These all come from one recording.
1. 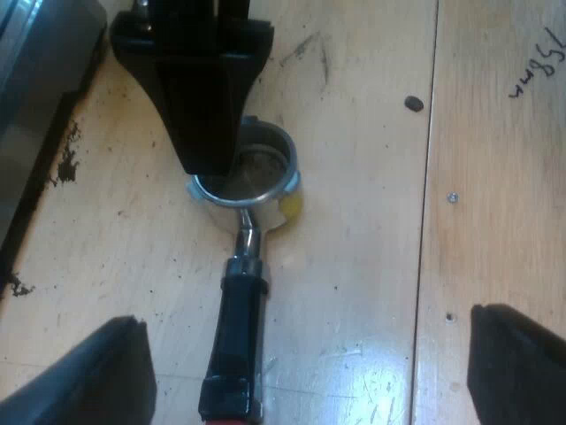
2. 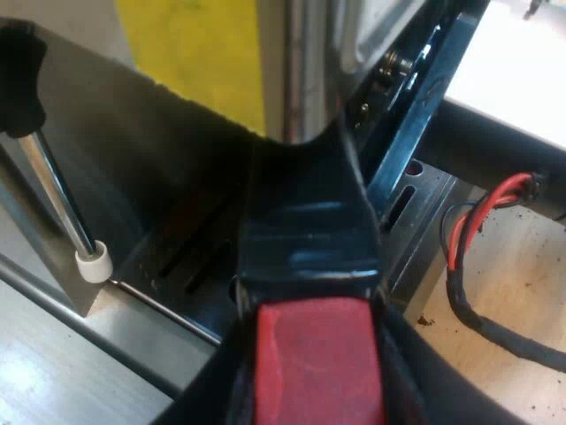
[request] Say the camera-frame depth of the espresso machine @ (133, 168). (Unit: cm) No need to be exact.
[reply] 23 cm
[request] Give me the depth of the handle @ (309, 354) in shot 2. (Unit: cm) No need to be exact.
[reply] 9 cm
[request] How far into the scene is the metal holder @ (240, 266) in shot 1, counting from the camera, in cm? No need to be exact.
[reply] 28 cm
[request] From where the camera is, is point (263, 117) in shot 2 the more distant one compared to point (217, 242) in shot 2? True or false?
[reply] False
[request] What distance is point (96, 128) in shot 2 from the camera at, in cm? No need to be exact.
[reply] 20 cm
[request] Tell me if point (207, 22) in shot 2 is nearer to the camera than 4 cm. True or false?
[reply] False
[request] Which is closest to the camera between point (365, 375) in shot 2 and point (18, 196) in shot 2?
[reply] Point (365, 375) in shot 2
